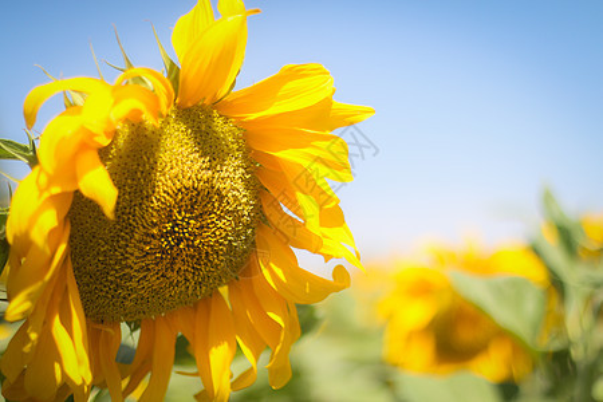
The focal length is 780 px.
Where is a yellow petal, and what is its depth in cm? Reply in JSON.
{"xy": [280, 93], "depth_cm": 49.7}
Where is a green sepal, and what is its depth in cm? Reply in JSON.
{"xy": [169, 64], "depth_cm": 48.9}
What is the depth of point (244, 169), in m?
0.519
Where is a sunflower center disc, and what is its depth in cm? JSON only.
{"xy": [165, 216], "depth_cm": 49.1}
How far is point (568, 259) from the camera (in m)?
0.749
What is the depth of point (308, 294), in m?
0.513
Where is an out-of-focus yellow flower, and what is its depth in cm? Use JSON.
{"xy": [452, 316], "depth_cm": 99.9}
